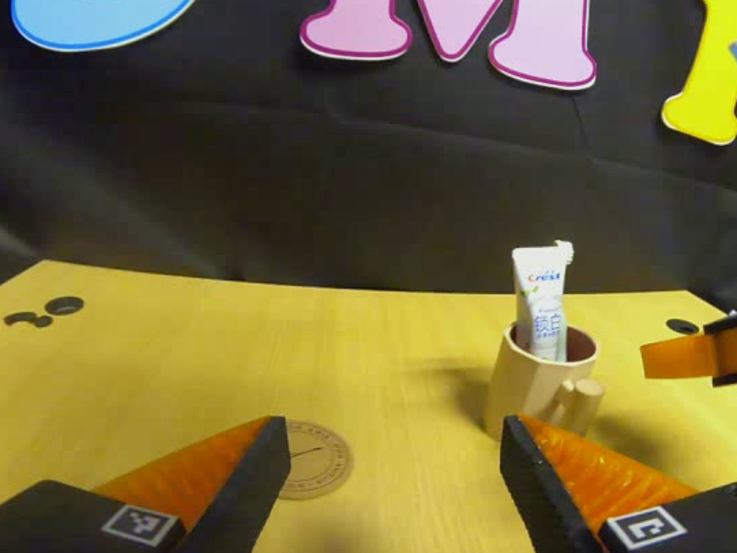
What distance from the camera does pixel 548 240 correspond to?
1.816 feet

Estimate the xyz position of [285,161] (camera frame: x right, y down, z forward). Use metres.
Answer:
(-0.097, -0.148, 0.478)

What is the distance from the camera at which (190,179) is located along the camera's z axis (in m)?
0.479

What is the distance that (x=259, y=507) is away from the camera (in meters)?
0.114

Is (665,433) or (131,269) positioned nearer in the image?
(665,433)

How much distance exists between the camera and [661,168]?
501 mm

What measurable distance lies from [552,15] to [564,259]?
344 millimetres

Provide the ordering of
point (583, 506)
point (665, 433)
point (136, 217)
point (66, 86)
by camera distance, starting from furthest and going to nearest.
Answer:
1. point (136, 217)
2. point (66, 86)
3. point (665, 433)
4. point (583, 506)

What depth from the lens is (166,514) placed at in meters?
0.085

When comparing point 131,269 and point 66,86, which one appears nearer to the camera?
point 66,86

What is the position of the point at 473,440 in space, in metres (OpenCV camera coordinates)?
(0.081, 0.152, 0.322)

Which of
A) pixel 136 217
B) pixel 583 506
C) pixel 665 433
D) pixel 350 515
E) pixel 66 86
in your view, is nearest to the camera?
pixel 583 506

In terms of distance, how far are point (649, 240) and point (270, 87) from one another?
580mm

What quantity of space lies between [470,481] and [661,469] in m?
0.162

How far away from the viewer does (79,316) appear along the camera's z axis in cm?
42.0

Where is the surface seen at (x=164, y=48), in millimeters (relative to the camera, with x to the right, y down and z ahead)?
(-231, -274, 379)

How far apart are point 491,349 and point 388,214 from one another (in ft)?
0.720

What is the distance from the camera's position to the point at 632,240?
0.561 meters

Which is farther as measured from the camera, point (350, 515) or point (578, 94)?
point (578, 94)

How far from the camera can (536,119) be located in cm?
46.6

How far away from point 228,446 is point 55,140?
52.1 cm

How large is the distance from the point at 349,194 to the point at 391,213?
2.33 inches

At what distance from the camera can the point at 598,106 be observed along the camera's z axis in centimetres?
45.7
